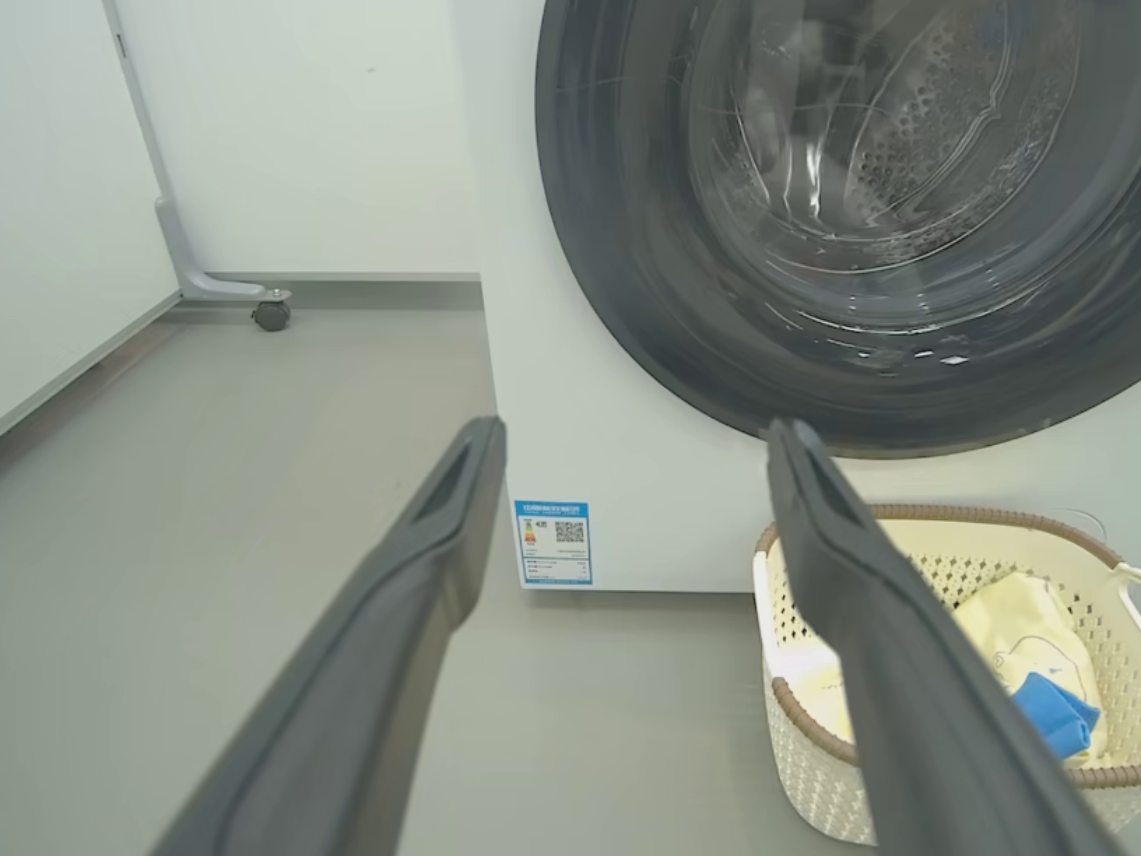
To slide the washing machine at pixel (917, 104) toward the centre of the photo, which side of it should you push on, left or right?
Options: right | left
right
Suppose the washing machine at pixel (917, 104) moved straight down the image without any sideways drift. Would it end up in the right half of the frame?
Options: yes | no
yes
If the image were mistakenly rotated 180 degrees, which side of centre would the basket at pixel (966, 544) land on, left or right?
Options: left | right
left
